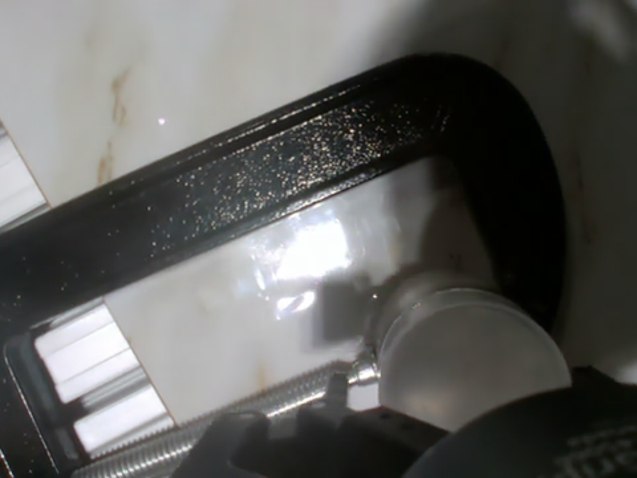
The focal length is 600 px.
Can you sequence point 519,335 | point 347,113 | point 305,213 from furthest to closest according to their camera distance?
point 305,213 → point 347,113 → point 519,335

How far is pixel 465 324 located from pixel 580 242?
0.106m

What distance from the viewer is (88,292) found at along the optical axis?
0.929 feet

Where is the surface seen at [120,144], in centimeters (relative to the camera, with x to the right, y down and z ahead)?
(-9.3, -4.5, 29.0)

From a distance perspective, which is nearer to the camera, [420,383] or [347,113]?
[420,383]

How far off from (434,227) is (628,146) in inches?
3.83

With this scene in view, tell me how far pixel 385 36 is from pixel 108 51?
5.07 inches

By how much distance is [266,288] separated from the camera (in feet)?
0.950

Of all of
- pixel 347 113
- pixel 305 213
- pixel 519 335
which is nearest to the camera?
pixel 519 335

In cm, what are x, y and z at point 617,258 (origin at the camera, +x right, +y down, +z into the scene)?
(14.1, 0.9, 27.6)

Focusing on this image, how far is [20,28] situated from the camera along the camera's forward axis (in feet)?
0.948

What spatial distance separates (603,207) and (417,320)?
0.127 metres

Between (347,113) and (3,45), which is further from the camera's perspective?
(3,45)

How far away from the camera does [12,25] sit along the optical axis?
0.289 meters

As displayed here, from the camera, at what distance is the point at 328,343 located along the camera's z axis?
0.289m

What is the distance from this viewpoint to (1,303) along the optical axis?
0.937 ft

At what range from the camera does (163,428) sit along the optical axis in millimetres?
300

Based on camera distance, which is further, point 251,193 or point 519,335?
point 251,193

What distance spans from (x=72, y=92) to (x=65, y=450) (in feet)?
0.556

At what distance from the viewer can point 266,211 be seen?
10.81 inches

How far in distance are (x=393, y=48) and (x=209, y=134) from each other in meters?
0.095

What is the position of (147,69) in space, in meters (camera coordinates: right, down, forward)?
(-0.079, -0.079, 0.286)

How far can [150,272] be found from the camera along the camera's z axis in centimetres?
28.4
